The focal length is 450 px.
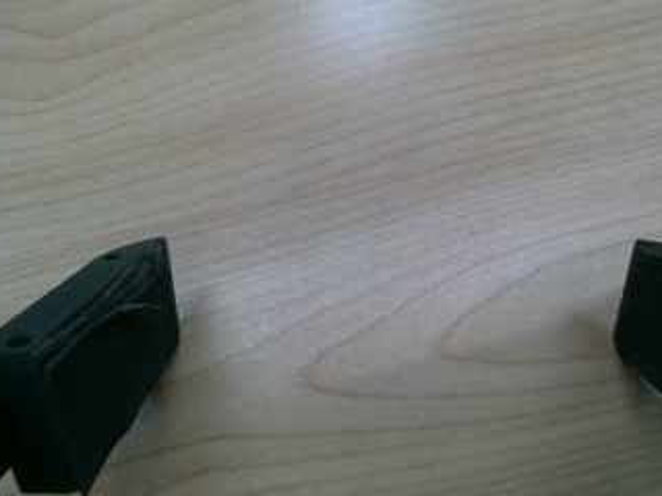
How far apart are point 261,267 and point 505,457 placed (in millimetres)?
63

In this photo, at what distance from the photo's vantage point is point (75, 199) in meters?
0.110

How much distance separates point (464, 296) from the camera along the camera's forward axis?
3.80 inches

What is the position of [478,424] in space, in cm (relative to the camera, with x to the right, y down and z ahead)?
(2.9, 3.5, 8.6)

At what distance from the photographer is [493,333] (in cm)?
9.3

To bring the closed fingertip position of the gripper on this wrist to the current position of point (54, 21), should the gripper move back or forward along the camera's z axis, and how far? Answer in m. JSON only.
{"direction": "forward", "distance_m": 0.026}

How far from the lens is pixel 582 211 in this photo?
0.103m

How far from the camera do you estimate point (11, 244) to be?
0.347ft

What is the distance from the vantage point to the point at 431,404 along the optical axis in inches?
3.47

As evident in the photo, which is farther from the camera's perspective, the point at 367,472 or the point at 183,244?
the point at 183,244

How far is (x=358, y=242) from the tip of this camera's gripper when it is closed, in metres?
0.015

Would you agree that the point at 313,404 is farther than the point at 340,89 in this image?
No

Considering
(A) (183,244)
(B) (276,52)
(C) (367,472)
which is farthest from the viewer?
(B) (276,52)

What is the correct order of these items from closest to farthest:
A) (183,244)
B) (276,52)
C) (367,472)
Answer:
1. (367,472)
2. (183,244)
3. (276,52)

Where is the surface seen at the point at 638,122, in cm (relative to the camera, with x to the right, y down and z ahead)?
(8.0, -3.3, 11.3)

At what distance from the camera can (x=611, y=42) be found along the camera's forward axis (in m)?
0.126

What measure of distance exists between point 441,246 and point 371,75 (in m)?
0.054

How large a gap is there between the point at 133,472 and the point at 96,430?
2.6 cm

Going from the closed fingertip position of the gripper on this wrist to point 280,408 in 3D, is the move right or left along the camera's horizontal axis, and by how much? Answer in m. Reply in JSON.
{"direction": "left", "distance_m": 0.025}

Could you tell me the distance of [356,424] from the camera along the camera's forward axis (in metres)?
0.087

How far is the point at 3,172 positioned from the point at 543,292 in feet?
0.436

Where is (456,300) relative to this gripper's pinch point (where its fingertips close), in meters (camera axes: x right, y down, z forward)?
(0.012, 0.005, -0.016)

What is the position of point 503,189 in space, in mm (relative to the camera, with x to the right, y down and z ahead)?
(42, -14, 106)

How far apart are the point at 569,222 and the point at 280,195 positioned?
0.068 meters

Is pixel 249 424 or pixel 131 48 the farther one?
pixel 131 48

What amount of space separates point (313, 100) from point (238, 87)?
0.021 m

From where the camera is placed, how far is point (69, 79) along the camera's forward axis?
0.418 feet
